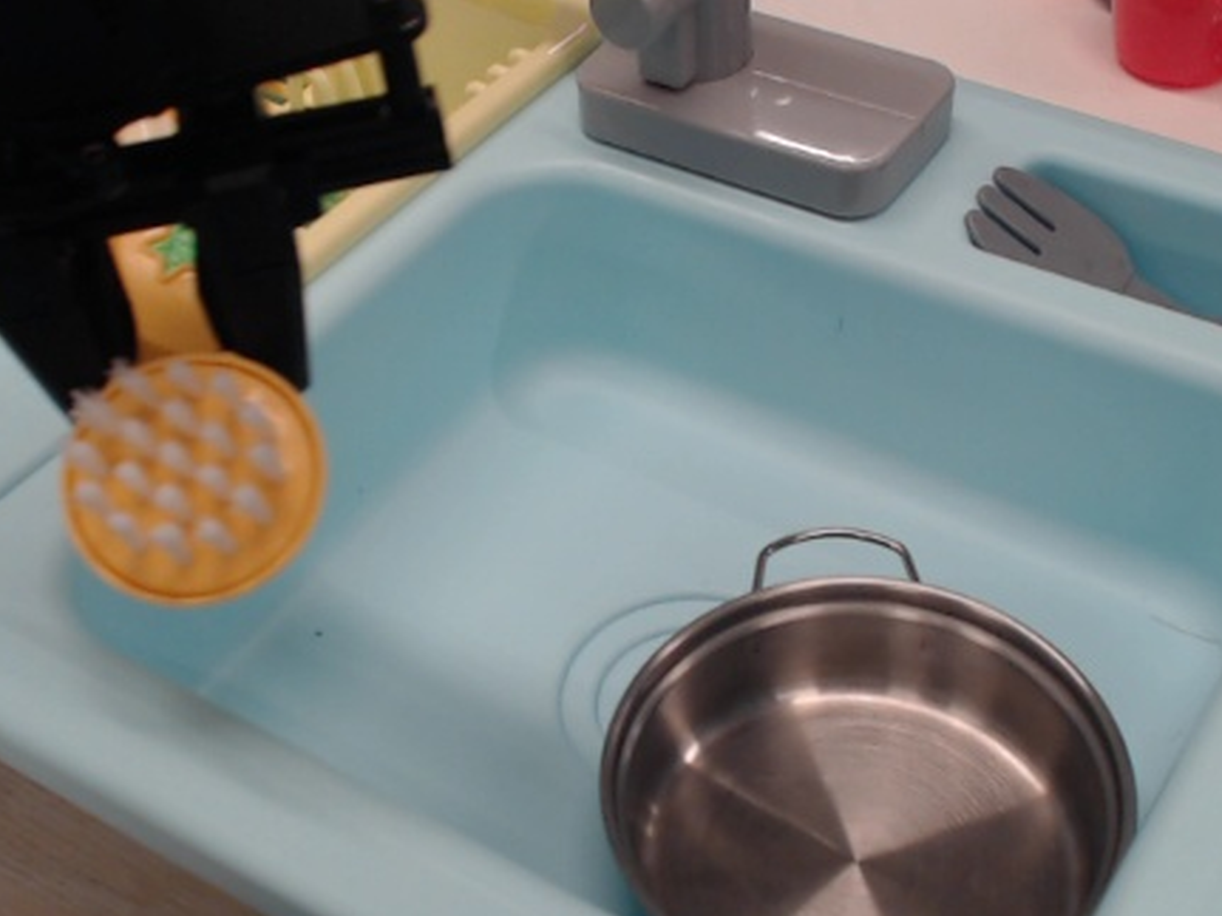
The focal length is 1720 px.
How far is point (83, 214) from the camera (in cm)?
26.7
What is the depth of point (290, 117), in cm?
27.4
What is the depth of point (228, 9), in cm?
26.2
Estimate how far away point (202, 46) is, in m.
0.257
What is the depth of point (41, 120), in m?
0.247
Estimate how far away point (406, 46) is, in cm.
25.8
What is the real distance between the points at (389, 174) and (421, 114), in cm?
1.1
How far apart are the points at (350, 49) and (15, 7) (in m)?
0.046
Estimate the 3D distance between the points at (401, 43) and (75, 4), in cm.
4.7
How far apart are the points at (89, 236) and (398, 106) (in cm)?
5.3
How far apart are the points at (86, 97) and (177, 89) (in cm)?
1.3
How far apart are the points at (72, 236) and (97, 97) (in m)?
0.031
